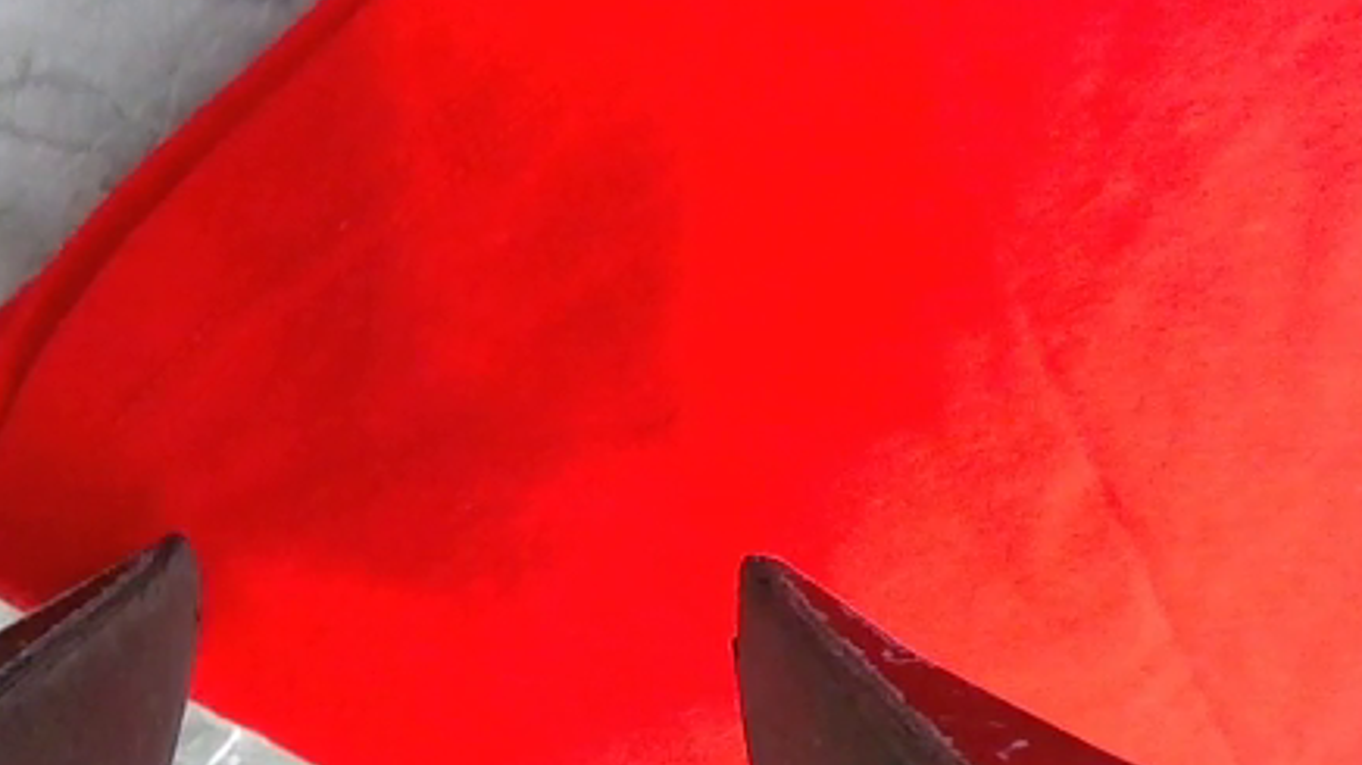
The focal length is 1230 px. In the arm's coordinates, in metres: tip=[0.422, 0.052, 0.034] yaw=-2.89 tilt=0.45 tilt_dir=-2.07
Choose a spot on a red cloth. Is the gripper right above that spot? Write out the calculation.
Red cloth: pixel (913, 151)
Spot straight below the gripper: (437, 522)
Gap right in the image ~ 0.066 m
Gap up in the image ~ 0.042 m
Image right, in the arm's axes = (cos(yaw), sin(yaw)) = (cos(-2.89), sin(-2.89)) = (-0.969, -0.249)
Image up, in the arm's axes = (-sin(yaw), cos(yaw)) = (0.249, -0.969)
Move = gap right * image right + gap up * image up = 0.066 * (-0.969, -0.249) + 0.042 * (0.249, -0.969) = (-0.053, -0.057) m
Target = tip + move = (0.422, 0.052) + (-0.053, -0.057) = (0.369, -0.005) m
Length of the move = sqrt((-0.053)**2 + (-0.057)**2) = 0.078 m
Lined up (within 0.02 m)? 0.078 >= 0.02, so no
